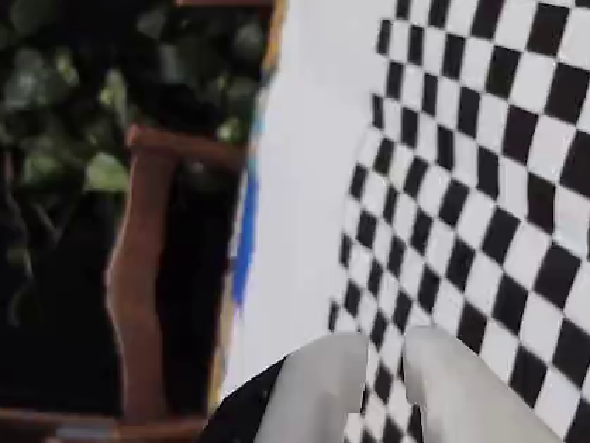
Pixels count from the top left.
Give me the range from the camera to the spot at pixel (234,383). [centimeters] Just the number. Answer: 63.2
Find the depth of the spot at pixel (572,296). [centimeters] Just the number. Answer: 23.5
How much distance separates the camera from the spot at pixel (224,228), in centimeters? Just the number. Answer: 107.7
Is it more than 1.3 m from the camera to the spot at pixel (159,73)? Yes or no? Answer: no
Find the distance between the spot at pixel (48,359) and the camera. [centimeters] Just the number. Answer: 114.2
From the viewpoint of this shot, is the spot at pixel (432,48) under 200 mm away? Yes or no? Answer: no
